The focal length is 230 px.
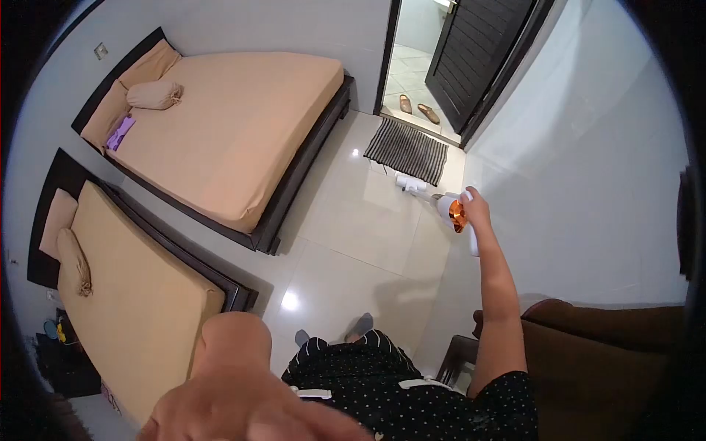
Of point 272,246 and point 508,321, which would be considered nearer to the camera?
point 508,321

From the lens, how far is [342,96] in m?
1.30

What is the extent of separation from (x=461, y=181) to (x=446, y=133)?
1.408ft

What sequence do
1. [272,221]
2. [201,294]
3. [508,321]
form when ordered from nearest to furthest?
[508,321], [201,294], [272,221]

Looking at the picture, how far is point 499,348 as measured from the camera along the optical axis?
0.24 m

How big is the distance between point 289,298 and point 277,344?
11.49 inches

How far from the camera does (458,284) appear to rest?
1192mm

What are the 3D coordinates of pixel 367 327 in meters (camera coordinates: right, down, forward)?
(0.104, 0.581, 1.153)

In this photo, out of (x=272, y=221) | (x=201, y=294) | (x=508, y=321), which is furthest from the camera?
(x=272, y=221)

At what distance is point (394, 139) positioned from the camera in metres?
1.52

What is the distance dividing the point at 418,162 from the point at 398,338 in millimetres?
1149

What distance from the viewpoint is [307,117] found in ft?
3.46

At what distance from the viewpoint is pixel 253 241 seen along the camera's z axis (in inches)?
37.75

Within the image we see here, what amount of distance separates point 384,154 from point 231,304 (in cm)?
129.6

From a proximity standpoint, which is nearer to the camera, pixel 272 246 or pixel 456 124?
pixel 272 246

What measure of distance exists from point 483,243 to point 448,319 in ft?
3.19

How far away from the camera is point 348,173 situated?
1.42 metres

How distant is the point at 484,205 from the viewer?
45.5 centimetres

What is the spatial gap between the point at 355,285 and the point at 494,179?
126.0 cm

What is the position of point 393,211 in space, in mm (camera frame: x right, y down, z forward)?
(276, -63, 1378)

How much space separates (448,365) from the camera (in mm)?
683

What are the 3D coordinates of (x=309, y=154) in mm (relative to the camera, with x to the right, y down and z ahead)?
(-226, -386, 1244)

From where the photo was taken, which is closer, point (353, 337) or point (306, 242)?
point (353, 337)
